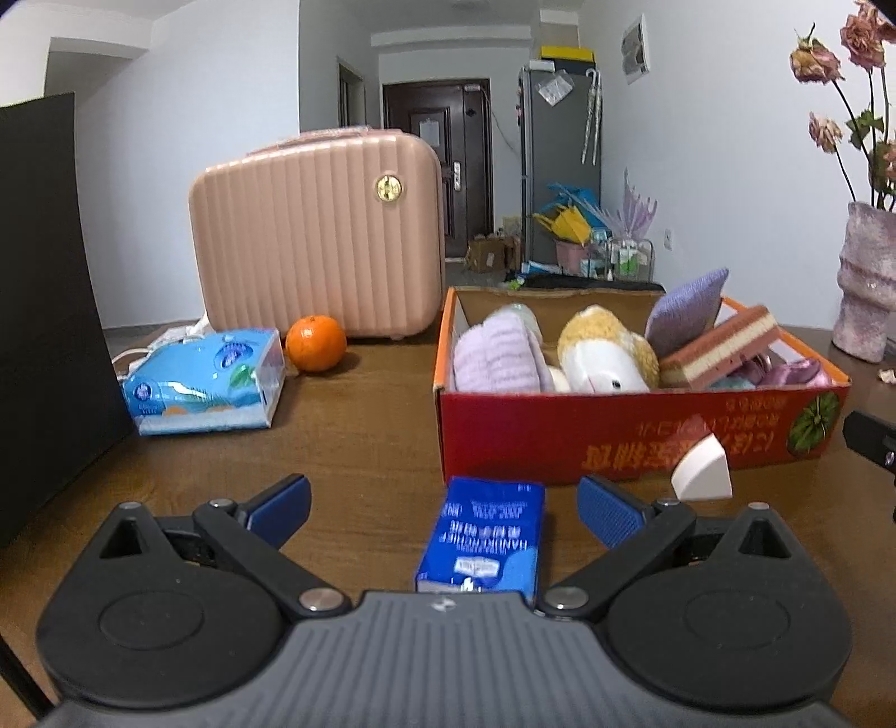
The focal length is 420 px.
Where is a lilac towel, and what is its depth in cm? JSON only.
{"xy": [496, 353], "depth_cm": 25.6}
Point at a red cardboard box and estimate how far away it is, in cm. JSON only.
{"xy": [616, 432], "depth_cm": 23.1}
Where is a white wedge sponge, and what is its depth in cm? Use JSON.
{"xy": [703, 474], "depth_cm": 22.0}
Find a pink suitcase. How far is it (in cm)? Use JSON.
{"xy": [320, 236], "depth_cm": 42.1}
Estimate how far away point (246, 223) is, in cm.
41.6
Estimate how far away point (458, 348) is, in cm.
27.7
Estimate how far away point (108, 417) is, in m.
0.29
